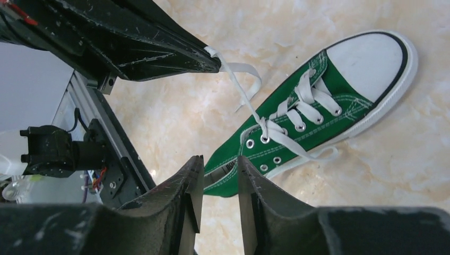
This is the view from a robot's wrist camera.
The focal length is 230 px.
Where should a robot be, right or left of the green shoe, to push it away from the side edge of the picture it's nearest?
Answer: Right.
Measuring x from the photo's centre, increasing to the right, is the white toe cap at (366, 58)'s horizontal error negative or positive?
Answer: Positive.
